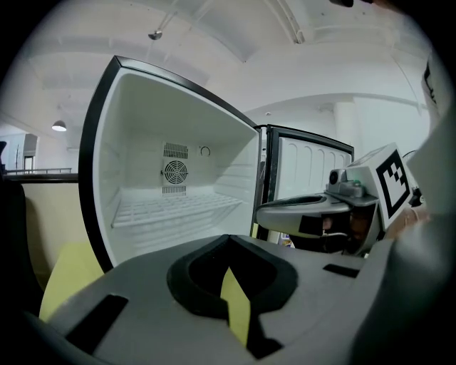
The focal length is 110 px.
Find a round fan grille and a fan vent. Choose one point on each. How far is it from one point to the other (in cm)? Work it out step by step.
Round fan grille: pixel (176, 172), depth ~ 35.3 cm
Fan vent: pixel (176, 151), depth ~ 34.7 cm
Offset across the image ~ 7.5 cm
Depth offset = 35.3 - 34.7 = 0.6 cm
Straight-line distance = sqrt(offset across the image**2 + depth offset**2) = sqrt(7.5**2 + 0.6**2) = 7.5 cm
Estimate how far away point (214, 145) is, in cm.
45.0
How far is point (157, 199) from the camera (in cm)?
31.7
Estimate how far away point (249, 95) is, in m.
1.667
